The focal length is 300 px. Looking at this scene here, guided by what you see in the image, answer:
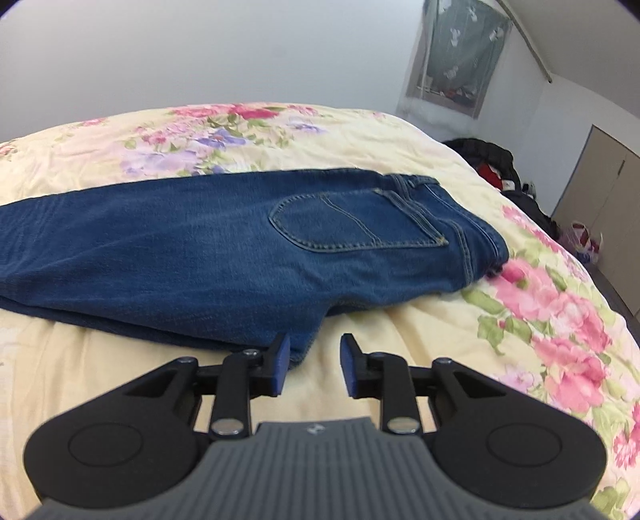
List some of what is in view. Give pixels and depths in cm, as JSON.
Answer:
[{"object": "waistband", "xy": [416, 182], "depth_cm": 39.8}, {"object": "jeans", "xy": [192, 244], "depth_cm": 27.3}]

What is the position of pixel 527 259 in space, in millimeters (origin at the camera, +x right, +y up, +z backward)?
(310, 15, -366)

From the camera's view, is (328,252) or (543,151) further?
(543,151)

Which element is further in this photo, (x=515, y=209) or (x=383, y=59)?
(x=383, y=59)

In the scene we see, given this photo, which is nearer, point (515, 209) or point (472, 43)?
point (515, 209)

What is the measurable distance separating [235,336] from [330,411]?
0.080 metres

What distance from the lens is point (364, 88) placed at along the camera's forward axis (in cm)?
171.2

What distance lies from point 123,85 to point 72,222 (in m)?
1.646

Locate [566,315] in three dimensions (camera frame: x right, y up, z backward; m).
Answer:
(0.335, -0.062, -0.297)

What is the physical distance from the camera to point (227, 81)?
144.9cm

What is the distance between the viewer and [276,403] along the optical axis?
0.601 ft

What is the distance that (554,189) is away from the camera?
81.65 inches

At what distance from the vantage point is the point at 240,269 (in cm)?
25.7

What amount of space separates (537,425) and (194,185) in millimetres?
394

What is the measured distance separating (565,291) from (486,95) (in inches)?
94.89

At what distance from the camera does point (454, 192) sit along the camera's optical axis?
1.567ft

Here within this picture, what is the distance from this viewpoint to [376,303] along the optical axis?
0.245m

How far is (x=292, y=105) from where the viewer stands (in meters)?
0.714
